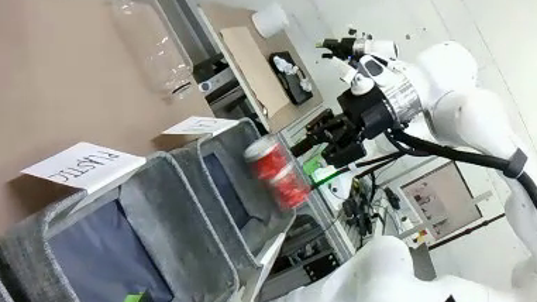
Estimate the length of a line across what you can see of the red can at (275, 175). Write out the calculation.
True size ≈ 7.1 cm
Edges: (266, 183), (293, 161)
Size in pixels = sqrt((293 - 266)^2 + (183 - 161)^2) = 35 px
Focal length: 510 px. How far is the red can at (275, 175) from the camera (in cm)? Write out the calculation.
Depth = focal length * true size / size in pixels = 510 * 7.1 / 35 = 103.5 cm
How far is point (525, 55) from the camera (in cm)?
285.3
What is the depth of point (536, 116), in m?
2.933
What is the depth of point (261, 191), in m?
1.047
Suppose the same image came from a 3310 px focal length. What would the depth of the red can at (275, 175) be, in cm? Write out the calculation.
Depth = focal length * true size / size in pixels = 3310 * 7.1 / 35 = 671.5 cm
